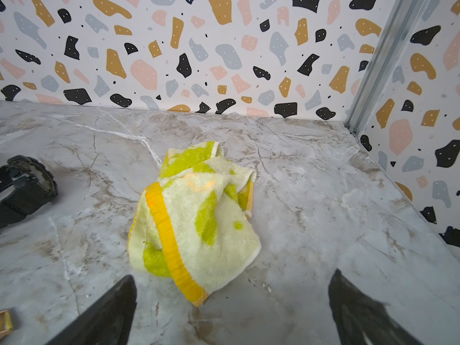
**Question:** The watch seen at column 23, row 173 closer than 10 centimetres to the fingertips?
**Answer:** No

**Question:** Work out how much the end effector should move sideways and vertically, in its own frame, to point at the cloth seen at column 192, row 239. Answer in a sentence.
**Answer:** To line the gripper up with the cloth seen at column 192, row 239 in its own frame, it should move 3.6 centimetres left and 3.1 centimetres down.

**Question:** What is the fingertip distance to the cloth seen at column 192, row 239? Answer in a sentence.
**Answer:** Distance from the claw tips to the cloth is estimated at 7.7 centimetres.

